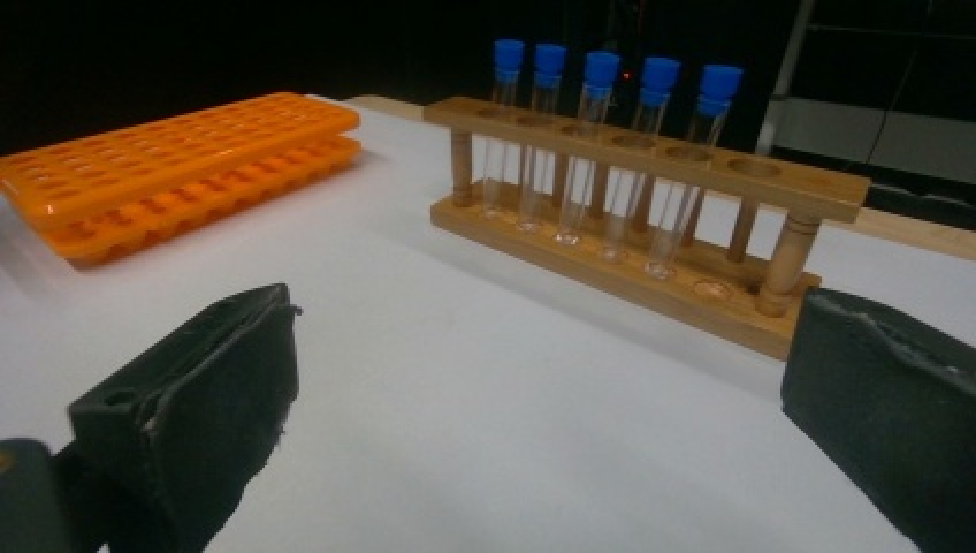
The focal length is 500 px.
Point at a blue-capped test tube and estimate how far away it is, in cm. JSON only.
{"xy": [601, 61], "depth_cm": 24.7}
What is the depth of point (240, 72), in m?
1.206
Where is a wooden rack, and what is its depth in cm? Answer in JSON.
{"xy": [733, 293], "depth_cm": 26.8}
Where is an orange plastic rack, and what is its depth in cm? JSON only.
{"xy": [109, 190], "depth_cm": 31.2}
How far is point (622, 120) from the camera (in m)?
1.992
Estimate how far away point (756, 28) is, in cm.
166.2
